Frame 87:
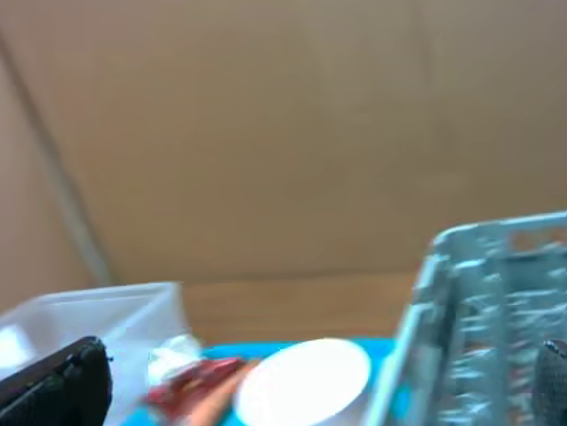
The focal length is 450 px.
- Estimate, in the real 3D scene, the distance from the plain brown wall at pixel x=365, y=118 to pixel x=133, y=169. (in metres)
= 0.487
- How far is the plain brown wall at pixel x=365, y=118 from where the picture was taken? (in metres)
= 0.639
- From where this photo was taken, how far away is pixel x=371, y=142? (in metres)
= 0.647
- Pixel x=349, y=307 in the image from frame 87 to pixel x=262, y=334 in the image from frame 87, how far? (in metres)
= 0.125
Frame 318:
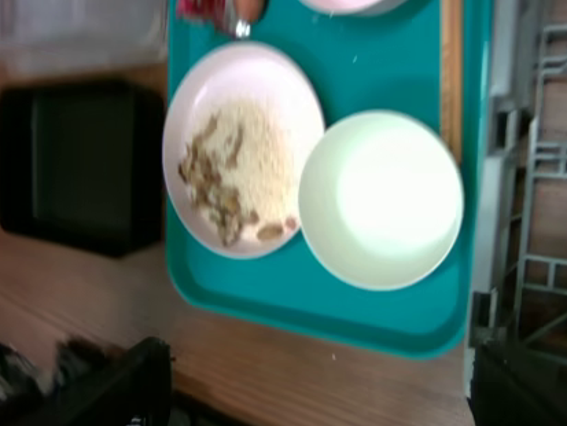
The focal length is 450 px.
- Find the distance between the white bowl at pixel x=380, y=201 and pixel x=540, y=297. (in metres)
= 0.125
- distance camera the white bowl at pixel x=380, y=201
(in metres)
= 0.331
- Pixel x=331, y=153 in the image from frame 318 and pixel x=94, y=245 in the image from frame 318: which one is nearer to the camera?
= pixel x=331, y=153 in the image from frame 318
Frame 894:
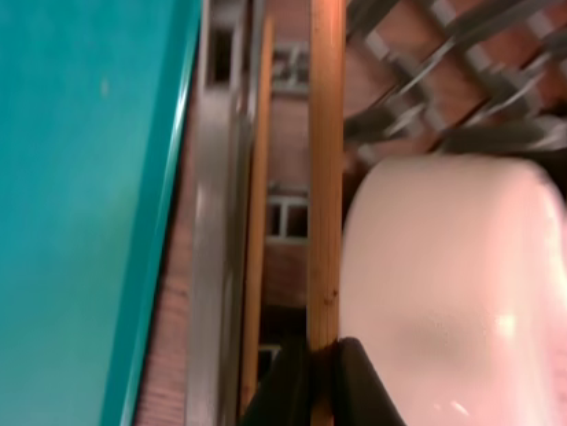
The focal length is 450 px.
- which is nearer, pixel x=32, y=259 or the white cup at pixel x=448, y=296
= white cup at pixel x=448, y=296
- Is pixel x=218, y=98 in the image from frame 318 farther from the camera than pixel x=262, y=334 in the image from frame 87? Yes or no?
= No
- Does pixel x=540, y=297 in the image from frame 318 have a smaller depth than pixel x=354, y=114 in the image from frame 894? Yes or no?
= No
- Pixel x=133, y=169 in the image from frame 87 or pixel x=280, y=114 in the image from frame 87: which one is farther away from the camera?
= pixel x=133, y=169 in the image from frame 87
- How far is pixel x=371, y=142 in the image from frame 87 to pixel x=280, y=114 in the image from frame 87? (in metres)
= 0.153
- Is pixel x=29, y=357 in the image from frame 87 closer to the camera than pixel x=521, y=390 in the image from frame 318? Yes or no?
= No
